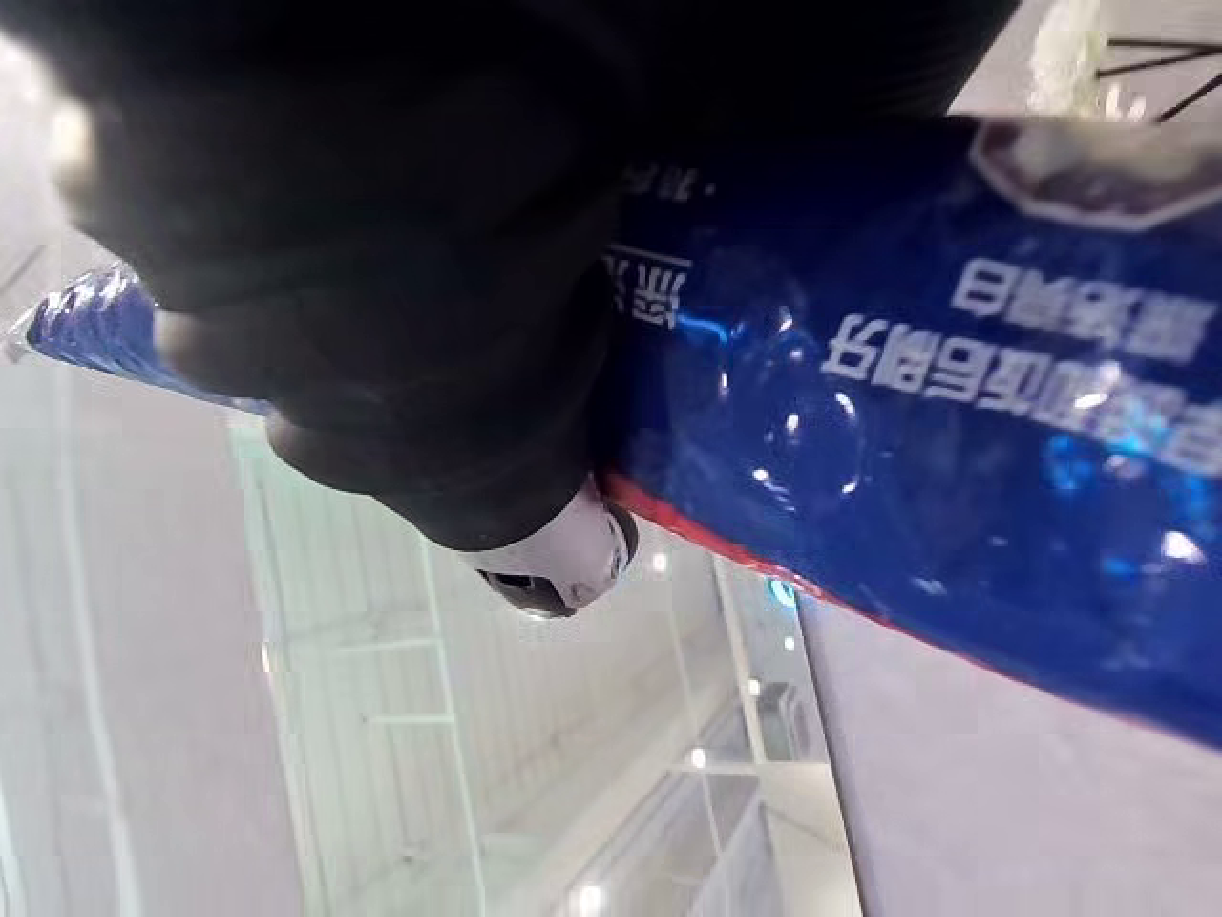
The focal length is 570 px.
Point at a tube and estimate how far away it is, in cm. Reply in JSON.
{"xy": [915, 419], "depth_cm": 5.8}
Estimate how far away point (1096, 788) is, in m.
0.30
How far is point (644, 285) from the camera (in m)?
0.07
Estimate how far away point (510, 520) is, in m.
0.07
